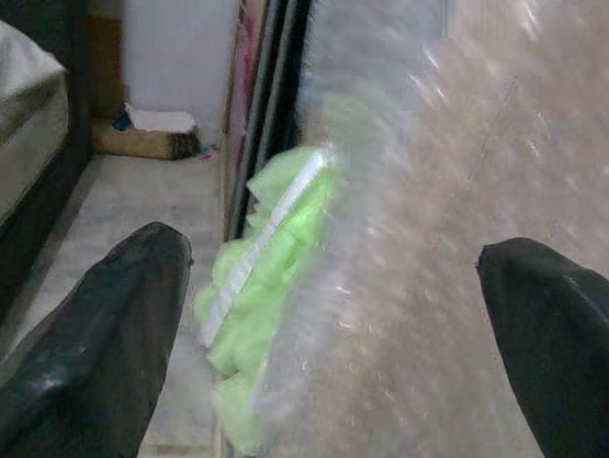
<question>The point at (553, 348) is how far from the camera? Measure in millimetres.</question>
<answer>75 mm.</answer>
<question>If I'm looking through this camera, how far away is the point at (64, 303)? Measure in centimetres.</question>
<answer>6.7 cm.</answer>
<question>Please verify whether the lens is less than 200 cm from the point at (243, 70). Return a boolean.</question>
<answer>True</answer>
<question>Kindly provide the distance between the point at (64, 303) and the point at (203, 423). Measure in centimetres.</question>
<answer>88.8 cm.</answer>
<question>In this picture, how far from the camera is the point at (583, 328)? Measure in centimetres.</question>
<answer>6.8 cm.</answer>
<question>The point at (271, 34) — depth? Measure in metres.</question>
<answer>0.886 m.</answer>
